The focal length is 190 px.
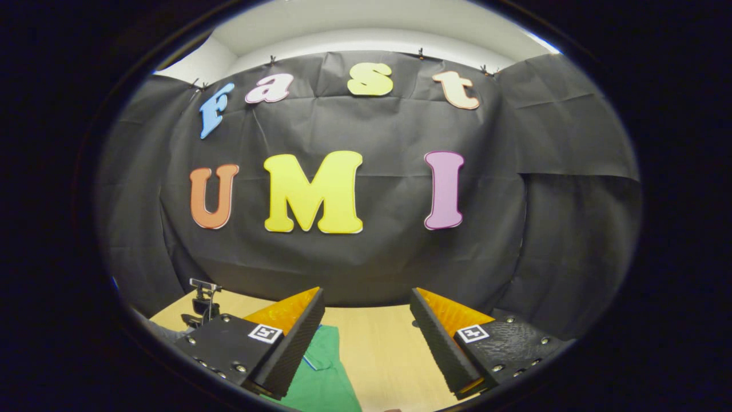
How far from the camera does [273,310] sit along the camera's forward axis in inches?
3.65

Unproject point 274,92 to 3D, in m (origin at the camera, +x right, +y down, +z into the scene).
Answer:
(-0.423, -0.611, 0.596)

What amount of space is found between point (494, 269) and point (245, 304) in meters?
1.086

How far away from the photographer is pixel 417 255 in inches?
24.99

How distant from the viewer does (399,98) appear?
647 millimetres

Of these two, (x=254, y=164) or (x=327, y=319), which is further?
(x=254, y=164)

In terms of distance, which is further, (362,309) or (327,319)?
(362,309)

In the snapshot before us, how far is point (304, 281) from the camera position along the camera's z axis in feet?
1.997

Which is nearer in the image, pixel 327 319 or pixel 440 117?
pixel 327 319

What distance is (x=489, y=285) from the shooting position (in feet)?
2.087

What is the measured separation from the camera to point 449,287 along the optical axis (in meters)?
0.650

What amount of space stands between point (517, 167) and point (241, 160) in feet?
3.985

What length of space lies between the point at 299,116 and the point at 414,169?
522mm

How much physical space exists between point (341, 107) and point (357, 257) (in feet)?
2.176

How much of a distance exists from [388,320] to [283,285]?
42.4 centimetres

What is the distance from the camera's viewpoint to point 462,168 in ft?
2.060

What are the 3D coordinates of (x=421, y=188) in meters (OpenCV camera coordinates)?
(0.194, -0.087, 0.626)

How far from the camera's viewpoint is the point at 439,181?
62.4 centimetres

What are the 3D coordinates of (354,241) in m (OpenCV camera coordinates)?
(-0.043, 0.122, 0.617)

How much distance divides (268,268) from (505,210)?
1004 mm

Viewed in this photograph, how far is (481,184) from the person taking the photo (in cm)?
63.5
